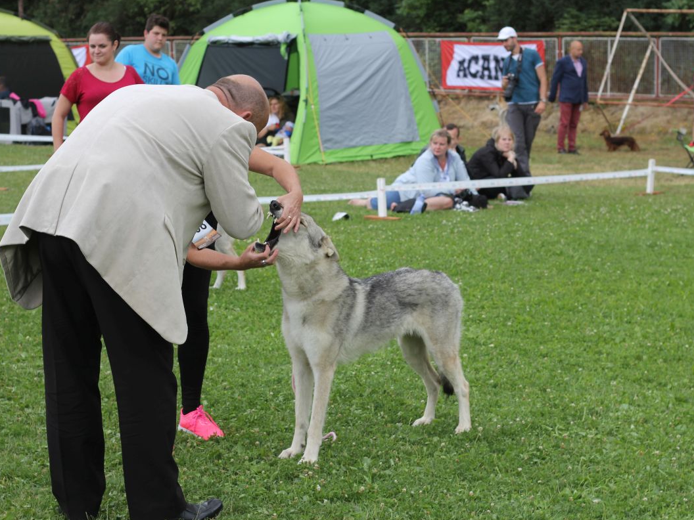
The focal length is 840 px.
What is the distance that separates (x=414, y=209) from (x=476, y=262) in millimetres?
3064

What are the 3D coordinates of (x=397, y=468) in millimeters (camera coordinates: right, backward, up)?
(255, -4271, -1059)

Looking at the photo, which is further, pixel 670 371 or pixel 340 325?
pixel 670 371

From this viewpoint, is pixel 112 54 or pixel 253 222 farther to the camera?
pixel 112 54

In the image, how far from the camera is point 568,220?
1092 cm

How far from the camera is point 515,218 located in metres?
11.2

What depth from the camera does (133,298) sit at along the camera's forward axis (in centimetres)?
303

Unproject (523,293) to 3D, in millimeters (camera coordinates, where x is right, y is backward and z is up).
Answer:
(1602, -7627, -301)

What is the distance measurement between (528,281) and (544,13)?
25.1m

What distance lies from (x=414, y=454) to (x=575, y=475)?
0.83 m

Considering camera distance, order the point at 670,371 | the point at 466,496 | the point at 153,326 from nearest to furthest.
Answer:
the point at 153,326 < the point at 466,496 < the point at 670,371

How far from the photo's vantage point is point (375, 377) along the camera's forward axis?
223 inches

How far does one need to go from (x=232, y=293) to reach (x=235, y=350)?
154cm

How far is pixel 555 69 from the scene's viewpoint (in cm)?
1876

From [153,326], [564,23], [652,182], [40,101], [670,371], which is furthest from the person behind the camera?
[564,23]

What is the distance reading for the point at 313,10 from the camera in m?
18.0

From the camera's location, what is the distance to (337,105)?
17.3 m

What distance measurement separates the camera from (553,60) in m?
23.6

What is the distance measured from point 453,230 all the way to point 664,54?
586 inches

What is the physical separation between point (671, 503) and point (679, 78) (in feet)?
68.2

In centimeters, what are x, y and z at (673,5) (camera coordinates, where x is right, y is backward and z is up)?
(1036, -2660, 809)

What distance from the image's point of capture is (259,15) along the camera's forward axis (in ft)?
61.4

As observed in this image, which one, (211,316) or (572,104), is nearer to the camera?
(211,316)
